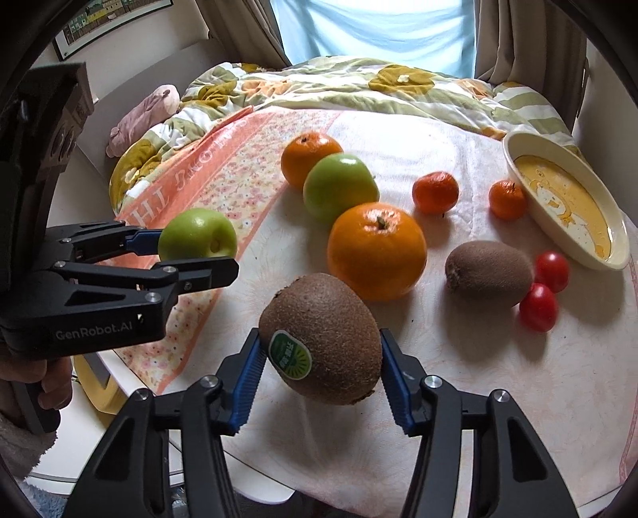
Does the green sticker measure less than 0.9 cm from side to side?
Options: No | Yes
No
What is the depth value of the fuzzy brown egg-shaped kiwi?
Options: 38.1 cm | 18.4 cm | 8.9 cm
8.9 cm
